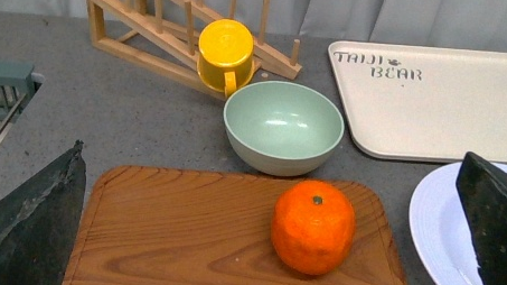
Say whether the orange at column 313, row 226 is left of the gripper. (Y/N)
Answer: N
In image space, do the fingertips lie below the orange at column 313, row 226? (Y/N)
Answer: N.
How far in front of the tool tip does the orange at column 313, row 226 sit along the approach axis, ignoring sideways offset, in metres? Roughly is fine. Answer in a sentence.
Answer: Measured along the approach axis, the fingertips are short of the orange at column 313, row 226 by 0.18 metres.
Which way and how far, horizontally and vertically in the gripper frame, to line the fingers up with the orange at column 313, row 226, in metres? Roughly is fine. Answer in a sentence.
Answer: Aligning the claw with the orange at column 313, row 226 in the gripper's own frame takes 0.06 metres to the right and 0.22 metres down.
